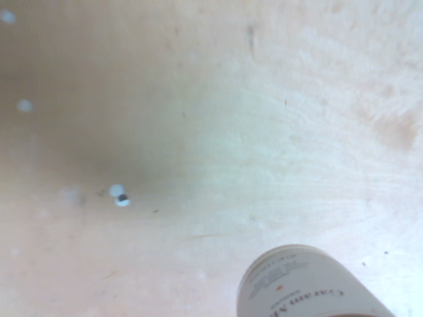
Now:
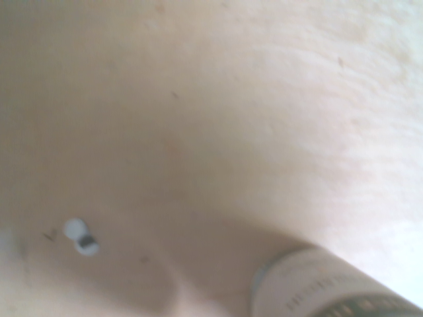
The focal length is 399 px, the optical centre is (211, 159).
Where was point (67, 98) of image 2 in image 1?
[123, 112]
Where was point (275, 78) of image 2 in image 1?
[246, 109]
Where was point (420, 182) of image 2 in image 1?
[329, 177]
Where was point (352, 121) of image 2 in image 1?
[290, 137]
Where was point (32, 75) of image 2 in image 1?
[105, 98]
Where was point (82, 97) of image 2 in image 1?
[132, 112]
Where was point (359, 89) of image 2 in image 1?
[296, 119]
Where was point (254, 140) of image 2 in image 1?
[231, 145]
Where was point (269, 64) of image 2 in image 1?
[243, 100]
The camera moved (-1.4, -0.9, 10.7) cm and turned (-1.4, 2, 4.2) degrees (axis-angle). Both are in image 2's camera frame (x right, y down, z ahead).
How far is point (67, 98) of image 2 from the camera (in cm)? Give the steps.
In image 1: (123, 112)
Lens distortion: small
Without the rotation = (123, 112) rotated by (1.4, -2, -4.2) degrees = (104, 109)
Parallax in x = 104 - 67 = 37 px
Pixels from centre = 104 - 211 = -107 px
Depth = (focal length × move right - pixels from centre × move ahead) / parallax = (399 × (-1.4) - (-107) × 10.7) / 37 = (-558.6 - (-1144.9)) / 37 = 586.3 / 37 = 15.8 cm
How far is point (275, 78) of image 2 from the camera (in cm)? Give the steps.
In image 1: (246, 109)
Lens distortion: small
Without the rotation = (246, 109) rotated by (1.4, -2, -4.2) degrees = (228, 97)
Parallax in x = 228 - 275 = -47 px
Pixels from centre = 228 - 211 = 17 px
Depth = (focal length × move right - pixels from centre × move ahead) / parallax = (399 × (-1.4) - 17 × 10.7) / (-47) = (-558.6 - 181.9) / (-47) = -740.5 / (-47) = 15.8 cm
